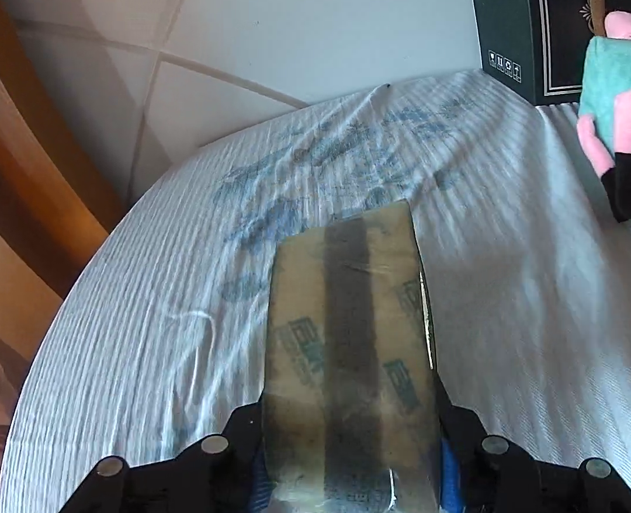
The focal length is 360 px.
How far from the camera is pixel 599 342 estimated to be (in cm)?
11.2

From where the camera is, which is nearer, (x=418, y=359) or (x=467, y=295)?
(x=418, y=359)

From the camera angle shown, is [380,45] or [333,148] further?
[380,45]

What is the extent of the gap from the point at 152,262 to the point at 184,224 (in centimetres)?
4.3

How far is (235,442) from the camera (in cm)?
8.1

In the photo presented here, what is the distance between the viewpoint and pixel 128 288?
261 millimetres

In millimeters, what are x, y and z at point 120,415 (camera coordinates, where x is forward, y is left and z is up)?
(179, 121, -93)

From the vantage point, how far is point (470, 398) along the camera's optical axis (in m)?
0.12

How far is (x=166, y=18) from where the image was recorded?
312 millimetres

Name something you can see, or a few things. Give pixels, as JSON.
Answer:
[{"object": "taped parcel", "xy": [348, 357]}]

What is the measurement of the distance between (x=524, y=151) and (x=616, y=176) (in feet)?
0.30

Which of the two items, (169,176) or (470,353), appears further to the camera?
(169,176)

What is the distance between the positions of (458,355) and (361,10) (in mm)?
353

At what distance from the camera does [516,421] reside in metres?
0.11

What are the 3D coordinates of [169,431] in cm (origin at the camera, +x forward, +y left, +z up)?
(16.1, 7.9, -8.9)

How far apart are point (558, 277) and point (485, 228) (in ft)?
0.17

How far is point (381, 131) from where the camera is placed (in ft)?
0.95

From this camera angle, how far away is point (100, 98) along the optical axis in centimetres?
37.0
